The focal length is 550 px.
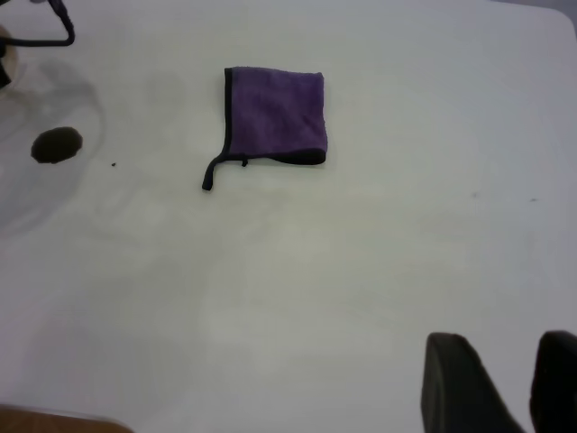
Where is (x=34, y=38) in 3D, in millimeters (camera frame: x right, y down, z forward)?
(-292, -214, 649)

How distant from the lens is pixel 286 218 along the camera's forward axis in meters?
0.54

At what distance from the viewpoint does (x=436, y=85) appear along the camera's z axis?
2.082ft

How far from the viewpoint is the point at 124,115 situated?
596 mm

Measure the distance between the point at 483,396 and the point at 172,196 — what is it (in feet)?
1.57

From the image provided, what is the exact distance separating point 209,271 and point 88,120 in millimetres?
224

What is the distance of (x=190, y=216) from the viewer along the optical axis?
0.54 metres

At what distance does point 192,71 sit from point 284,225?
226 mm

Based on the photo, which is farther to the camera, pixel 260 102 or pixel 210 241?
pixel 260 102

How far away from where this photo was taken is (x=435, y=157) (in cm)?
58.4

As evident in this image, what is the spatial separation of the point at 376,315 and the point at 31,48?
493mm

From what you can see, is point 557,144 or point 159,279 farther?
point 557,144

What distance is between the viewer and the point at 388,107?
0.62 m

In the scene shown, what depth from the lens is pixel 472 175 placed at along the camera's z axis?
57.3cm

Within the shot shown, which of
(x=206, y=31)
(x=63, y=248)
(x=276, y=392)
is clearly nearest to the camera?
(x=276, y=392)

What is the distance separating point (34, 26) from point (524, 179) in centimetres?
58.3

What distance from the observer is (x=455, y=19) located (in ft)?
2.27

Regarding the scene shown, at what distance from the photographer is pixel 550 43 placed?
674 millimetres

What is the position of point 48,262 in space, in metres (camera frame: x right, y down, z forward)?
(-0.216, 0.038, 0.509)

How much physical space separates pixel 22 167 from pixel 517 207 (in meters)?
0.50

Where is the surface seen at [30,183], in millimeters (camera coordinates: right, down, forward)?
(-252, -37, 550)

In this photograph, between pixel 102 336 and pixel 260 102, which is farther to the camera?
pixel 260 102

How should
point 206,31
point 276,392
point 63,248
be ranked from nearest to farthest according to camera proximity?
point 276,392 → point 63,248 → point 206,31
